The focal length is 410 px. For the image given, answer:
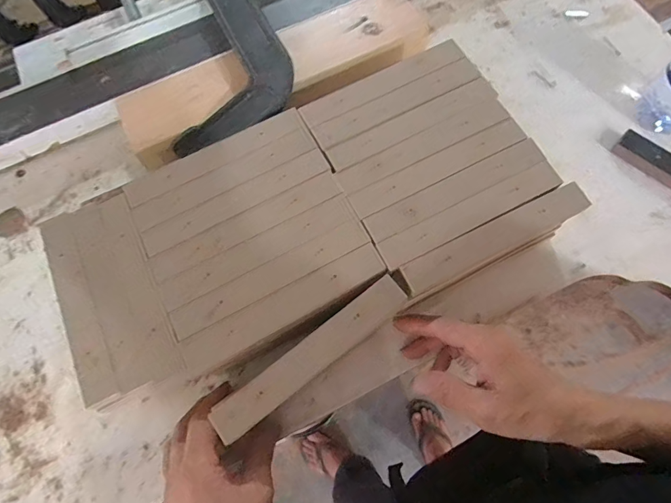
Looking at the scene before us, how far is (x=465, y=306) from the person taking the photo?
1.311ft

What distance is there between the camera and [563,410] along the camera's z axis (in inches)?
11.18

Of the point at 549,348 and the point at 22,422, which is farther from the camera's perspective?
the point at 549,348

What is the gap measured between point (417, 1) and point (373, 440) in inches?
47.77

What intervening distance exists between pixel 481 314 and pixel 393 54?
0.32 m

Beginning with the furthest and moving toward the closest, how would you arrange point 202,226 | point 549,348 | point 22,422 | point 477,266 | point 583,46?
point 549,348 > point 583,46 > point 22,422 > point 202,226 > point 477,266

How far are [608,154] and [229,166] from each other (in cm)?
40.4

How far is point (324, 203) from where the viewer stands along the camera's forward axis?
1.197ft

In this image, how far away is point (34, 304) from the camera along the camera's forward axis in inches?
17.58

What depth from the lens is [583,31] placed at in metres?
0.50

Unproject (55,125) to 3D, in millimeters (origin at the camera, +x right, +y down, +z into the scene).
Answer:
(-320, -144, 491)

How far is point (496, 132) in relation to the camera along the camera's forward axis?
368mm

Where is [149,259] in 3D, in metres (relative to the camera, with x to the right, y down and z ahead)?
(-0.159, 0.007, 0.364)

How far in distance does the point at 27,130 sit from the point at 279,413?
42.8cm

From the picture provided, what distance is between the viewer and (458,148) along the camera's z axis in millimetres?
371

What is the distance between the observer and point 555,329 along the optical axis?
4.553 feet

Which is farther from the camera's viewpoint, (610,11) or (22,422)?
(610,11)

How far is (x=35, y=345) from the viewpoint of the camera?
0.43m

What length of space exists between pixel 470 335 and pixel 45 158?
1.704 feet

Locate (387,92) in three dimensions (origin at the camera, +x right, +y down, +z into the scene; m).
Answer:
(0.052, -0.156, 0.399)

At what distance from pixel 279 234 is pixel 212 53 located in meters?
0.27

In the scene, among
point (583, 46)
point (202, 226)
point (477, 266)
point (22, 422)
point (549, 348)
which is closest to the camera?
point (477, 266)

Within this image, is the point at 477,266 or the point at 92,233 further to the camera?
the point at 92,233
